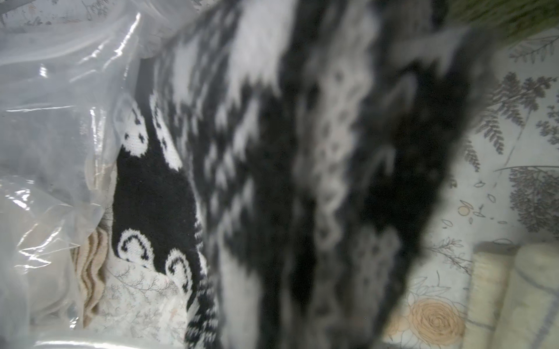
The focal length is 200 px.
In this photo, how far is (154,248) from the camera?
21.8cm

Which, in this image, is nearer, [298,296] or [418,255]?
[298,296]

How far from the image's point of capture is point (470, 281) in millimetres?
159

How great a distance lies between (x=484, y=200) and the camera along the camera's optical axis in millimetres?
152

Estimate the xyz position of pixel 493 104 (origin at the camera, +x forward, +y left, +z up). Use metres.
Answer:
(0.146, -0.162, 0.049)

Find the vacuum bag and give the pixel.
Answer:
(54, 121)

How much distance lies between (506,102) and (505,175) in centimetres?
5.1

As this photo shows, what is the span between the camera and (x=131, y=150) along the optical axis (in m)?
0.204

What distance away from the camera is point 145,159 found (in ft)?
0.637

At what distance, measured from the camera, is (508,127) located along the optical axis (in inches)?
5.66

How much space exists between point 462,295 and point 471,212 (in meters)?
0.065

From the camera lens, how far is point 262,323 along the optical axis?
65 mm

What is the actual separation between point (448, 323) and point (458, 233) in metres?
0.074

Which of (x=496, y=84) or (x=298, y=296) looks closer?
(x=298, y=296)

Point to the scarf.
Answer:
(271,181)

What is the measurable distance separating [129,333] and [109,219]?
17.5cm

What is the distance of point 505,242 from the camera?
0.149m

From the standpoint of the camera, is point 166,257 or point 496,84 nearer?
point 496,84

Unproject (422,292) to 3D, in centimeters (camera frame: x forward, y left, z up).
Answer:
(17.0, -12.8, -9.6)
